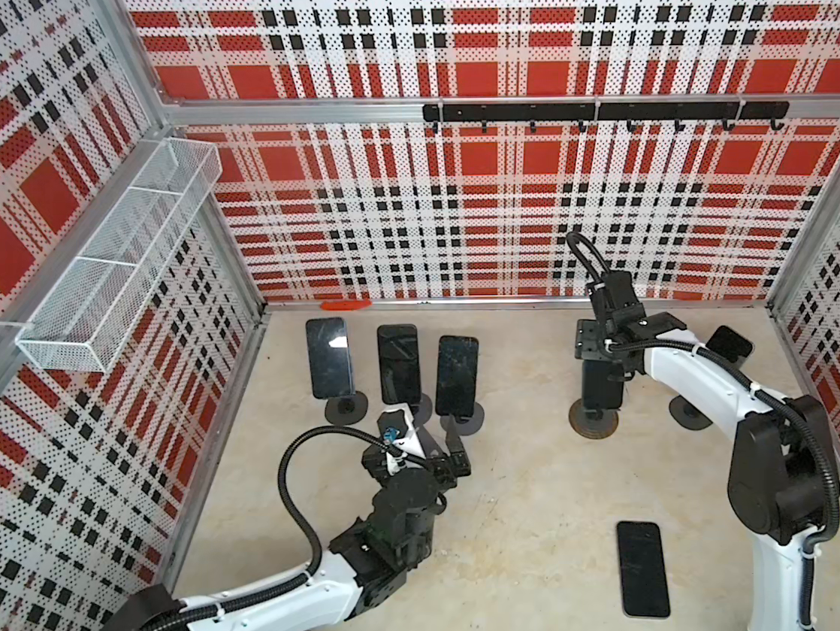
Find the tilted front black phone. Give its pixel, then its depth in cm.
(644, 583), 84.3 cm
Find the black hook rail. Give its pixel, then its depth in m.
(727, 112), 0.894 m
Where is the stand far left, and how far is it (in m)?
(342, 410), 1.052 m
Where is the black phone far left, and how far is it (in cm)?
(322, 335), 99.2 cm
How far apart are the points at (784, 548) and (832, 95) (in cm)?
76.2
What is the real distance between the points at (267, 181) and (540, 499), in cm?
76.9
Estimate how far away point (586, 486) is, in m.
0.961
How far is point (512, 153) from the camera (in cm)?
100.4
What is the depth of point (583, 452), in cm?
100.2
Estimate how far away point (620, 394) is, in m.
0.979
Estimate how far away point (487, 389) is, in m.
1.090
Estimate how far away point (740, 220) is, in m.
1.117
